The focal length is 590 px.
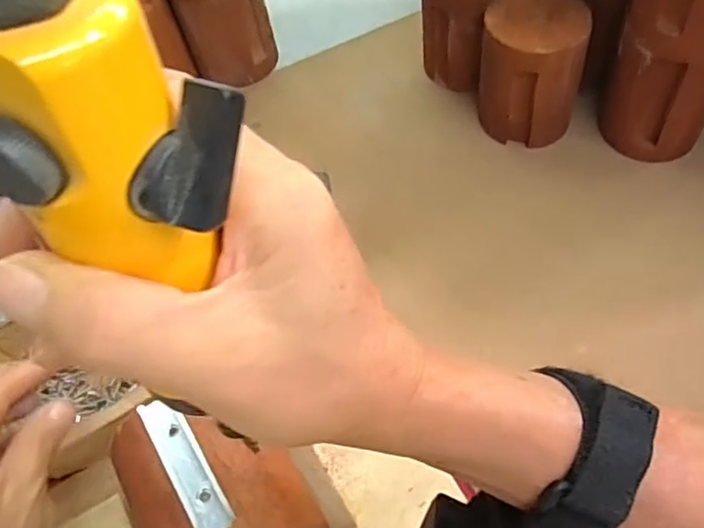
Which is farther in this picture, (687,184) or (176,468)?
(687,184)

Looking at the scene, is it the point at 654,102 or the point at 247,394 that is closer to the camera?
the point at 247,394

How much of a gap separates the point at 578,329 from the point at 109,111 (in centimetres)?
34.8

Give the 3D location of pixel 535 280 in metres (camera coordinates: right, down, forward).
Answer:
(0.132, 0.011, 0.414)

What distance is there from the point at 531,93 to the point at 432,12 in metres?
0.12

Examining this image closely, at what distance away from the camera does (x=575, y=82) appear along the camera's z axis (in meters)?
0.43

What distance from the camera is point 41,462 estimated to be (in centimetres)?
30.5

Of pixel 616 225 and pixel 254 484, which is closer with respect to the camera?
pixel 254 484

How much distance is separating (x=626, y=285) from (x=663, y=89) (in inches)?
5.69

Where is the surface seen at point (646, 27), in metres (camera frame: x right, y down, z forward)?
(0.203, -0.163, 0.384)

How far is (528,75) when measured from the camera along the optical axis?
0.42 m

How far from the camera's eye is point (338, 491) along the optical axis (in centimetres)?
36.0

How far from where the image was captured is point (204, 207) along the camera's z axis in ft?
0.41

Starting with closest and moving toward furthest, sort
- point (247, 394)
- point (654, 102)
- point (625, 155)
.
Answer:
1. point (247, 394)
2. point (654, 102)
3. point (625, 155)

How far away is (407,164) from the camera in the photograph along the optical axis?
485 mm

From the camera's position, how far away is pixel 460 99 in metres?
0.52

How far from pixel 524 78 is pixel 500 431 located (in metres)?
0.32

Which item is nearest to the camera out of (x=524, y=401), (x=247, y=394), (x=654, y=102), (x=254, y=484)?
(x=247, y=394)

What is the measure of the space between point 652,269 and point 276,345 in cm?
34.4

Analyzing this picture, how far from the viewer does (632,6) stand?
390mm

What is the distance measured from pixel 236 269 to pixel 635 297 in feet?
1.09

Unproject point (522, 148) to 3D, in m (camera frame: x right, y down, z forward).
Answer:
(0.144, -0.097, 0.482)

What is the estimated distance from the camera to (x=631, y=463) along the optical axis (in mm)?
189
